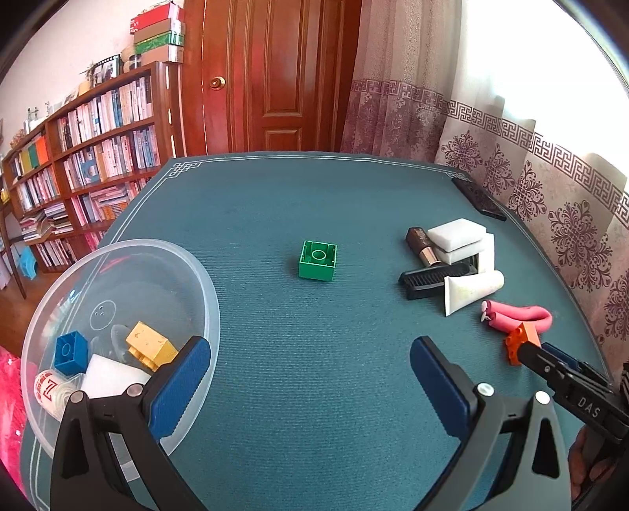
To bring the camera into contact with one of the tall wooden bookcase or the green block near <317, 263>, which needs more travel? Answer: the tall wooden bookcase
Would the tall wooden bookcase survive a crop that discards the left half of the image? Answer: no
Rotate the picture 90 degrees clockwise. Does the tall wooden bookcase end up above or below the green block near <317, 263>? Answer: above
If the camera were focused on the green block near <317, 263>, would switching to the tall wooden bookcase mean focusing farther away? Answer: yes
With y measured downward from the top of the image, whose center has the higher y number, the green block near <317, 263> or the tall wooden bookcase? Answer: the green block
